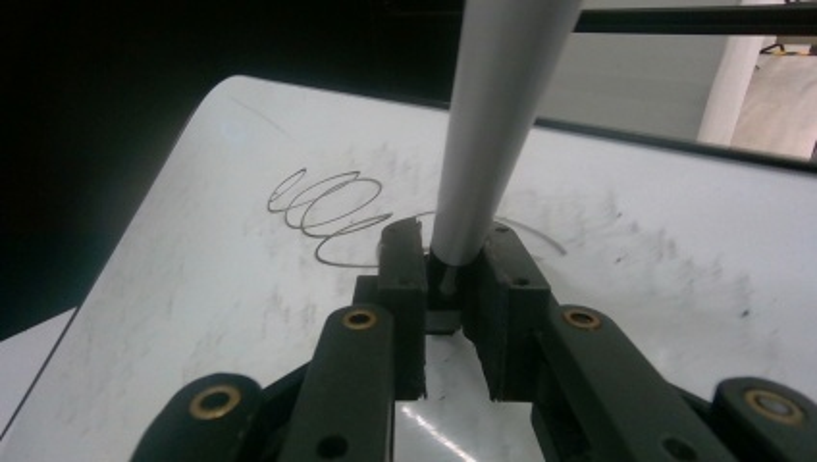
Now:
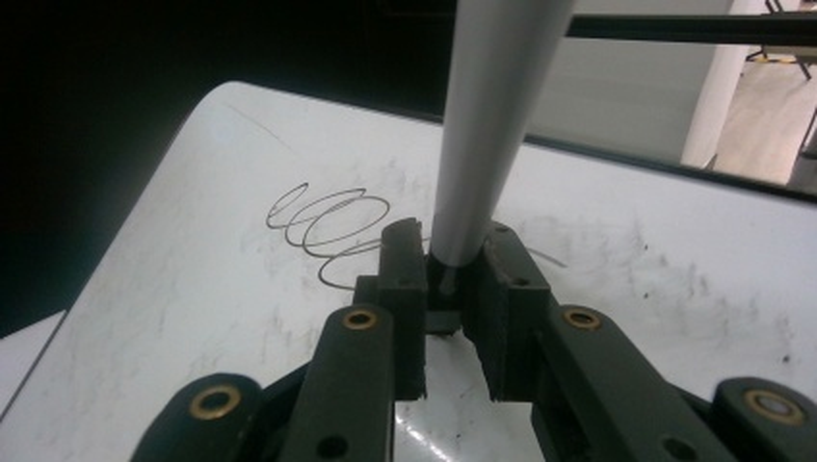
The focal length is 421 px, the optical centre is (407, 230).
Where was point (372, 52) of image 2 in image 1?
[380, 51]
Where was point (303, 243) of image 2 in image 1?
[301, 225]
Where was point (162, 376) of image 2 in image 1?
[171, 354]
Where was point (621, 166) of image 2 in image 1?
[597, 140]
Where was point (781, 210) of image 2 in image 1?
[744, 176]
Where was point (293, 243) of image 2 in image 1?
[292, 225]
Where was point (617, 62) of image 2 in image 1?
[627, 56]
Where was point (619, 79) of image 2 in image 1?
[629, 74]
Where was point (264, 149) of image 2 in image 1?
[266, 138]
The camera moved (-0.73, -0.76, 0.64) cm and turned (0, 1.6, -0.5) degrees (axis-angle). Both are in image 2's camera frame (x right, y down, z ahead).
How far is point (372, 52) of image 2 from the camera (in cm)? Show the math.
In image 1: (380, 51)
Lens distortion: small
With the camera's turn undone = (380, 51) rotated by (0, -1.6, 0.5) degrees = (370, 50)
Parallax in x = 370 - 372 = -2 px, too small to triangulate
Depth by eye ≈ 122.5 cm
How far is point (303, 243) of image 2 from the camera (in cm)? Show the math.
In image 1: (301, 225)
Lens distortion: small
With the camera's turn undone = (301, 225) rotated by (0, -1.6, 0.5) degrees = (288, 224)
Parallax in y = 224 - 243 = -19 px
Pixels from centre = 224 - 230 = -6 px
Depth = (focal length * move down - pixels from centre * move ahead) / parallax = (421 * (-0.76) - (-6) * 0.64) / (-19) = (-319.96 - (-3.84)) / (-19) = -316.12 / (-19) = 16.6 cm
